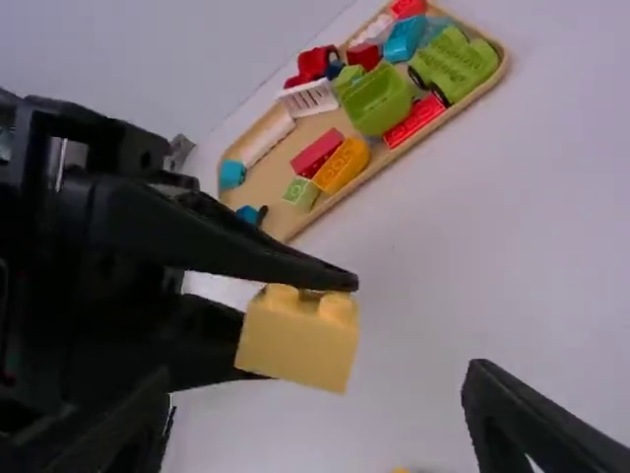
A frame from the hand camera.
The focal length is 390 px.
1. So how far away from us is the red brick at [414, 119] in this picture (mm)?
I'd say 385 millimetres.
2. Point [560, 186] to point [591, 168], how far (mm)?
Estimated: 22 millimetres.
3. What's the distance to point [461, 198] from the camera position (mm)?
325 millimetres, roughly.
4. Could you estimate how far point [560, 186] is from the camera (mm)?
Point [560, 186] sits about 278 millimetres away.
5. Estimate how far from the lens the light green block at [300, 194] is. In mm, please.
The depth is 422 millimetres.
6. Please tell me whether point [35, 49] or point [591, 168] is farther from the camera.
The farther one is point [35, 49].
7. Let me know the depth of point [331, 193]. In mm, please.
It's about 406 millimetres away.
